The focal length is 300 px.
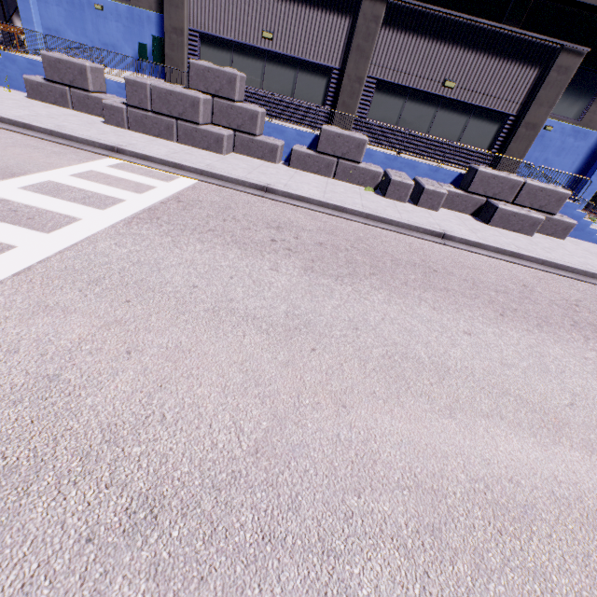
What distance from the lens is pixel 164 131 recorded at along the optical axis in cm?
1183

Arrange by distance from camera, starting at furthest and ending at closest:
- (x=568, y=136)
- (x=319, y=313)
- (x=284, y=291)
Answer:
(x=568, y=136), (x=284, y=291), (x=319, y=313)

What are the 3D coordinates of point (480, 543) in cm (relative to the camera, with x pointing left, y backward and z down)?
(-163, -266, 218)

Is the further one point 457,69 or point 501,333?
point 457,69

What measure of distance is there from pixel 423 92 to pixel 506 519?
15.6 m

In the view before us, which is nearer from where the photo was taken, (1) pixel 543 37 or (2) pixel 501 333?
(2) pixel 501 333

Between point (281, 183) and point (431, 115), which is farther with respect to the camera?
point (431, 115)

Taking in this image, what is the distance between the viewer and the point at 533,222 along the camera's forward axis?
38.9ft

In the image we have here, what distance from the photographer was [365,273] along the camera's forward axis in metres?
6.62

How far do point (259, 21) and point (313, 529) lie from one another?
55.6 ft

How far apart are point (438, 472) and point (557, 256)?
11.2 meters

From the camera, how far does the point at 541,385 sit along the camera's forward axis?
4715 millimetres

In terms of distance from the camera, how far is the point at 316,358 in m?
4.11

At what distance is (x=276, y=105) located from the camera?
14.0 meters

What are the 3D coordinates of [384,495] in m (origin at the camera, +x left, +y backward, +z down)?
(-0.81, -2.82, 1.86)

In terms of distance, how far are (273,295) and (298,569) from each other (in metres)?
3.60

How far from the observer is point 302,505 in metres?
2.60

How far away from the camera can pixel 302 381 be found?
3.73 meters

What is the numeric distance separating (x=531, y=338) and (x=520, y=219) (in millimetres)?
8319

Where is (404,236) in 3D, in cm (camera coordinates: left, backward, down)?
(-334, -941, -196)

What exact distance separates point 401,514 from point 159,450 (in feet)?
7.48

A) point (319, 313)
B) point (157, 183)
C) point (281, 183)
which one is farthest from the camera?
point (281, 183)

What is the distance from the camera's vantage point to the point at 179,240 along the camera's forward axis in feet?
19.7
